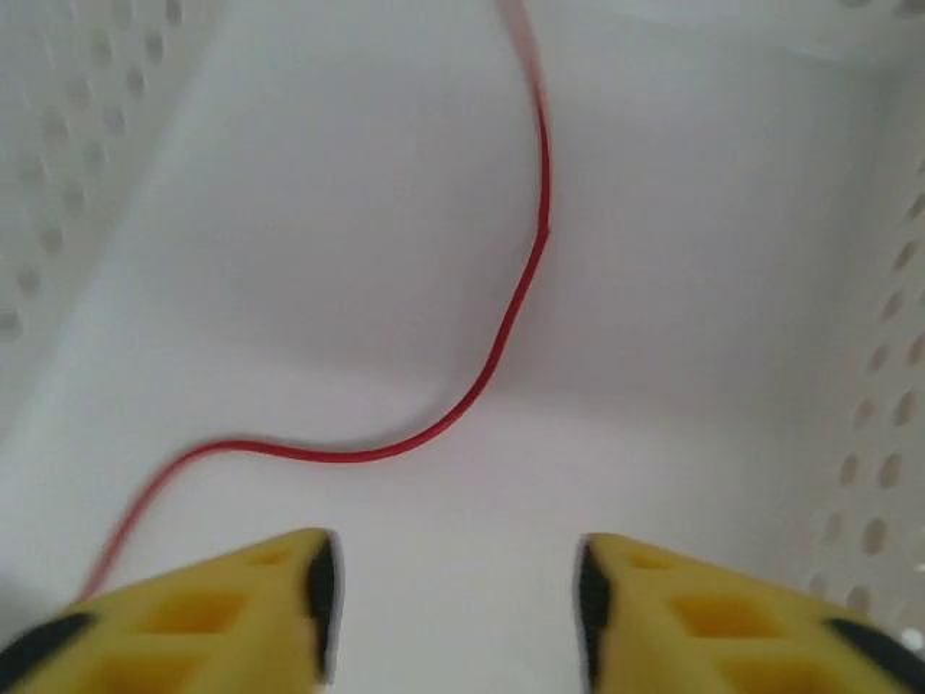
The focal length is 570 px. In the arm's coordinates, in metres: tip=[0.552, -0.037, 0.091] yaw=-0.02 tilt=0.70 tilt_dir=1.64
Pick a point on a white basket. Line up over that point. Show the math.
White basket: pixel (708, 391)
Going straight down, the gripper lands at: (475, 531)
Gap right in the picture ≈ 0.067 m
Gap up in the picture ≈ 0.039 m
Picture right, in the arm's axes = (cos(yaw), sin(yaw)) = (cos(-0.02), sin(-0.02)) = (1.000, -0.020)
Picture up, in the arm's axes = (-sin(yaw), cos(yaw)) = (0.020, 1.000)
Move = gap right · picture right + gap up · picture up = 0.067 · (1.000, -0.020) + 0.039 · (0.020, 1.000) = (0.068, 0.038) m
Goal = tip + move = (0.552, -0.037) + (0.068, 0.038) = (0.620, 0.001) m
Length of the move = √(0.068² + 0.038²) = 0.078 m
Lined up before the move (within 0.02 m)? 0.078 ≥ 0.02, so no
